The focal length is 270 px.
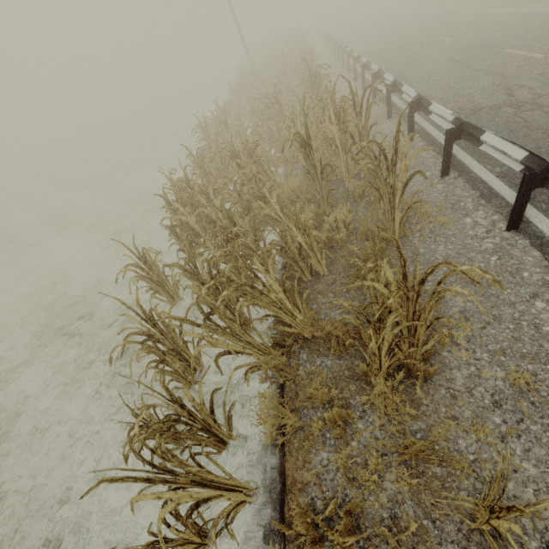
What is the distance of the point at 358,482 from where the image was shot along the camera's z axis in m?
2.53

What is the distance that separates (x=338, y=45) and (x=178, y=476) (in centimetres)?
2121

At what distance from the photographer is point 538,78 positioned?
6.69 metres

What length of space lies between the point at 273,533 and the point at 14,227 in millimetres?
19461

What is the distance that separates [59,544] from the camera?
11.1 ft

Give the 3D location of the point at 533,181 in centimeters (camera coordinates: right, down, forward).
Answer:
(326, -117, 344)

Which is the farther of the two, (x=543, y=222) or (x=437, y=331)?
(x=543, y=222)

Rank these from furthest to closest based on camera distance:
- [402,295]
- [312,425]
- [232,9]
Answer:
[232,9] → [402,295] → [312,425]

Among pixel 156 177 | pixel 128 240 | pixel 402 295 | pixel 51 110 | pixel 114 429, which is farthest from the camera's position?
pixel 51 110

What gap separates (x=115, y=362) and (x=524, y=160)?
737 cm

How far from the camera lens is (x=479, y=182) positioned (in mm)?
4820

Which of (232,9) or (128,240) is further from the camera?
(232,9)

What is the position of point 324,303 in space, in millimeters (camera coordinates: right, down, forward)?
(753, 431, 4117)

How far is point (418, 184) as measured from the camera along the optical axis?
5520 millimetres

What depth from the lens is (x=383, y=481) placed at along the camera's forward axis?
8.11ft

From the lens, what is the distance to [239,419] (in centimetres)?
374

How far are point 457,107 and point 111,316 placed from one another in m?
9.98

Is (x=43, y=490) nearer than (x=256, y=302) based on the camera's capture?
No

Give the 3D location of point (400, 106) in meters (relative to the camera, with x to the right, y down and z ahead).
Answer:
(3.86, -5.15, 8.42)

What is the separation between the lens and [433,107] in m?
5.78
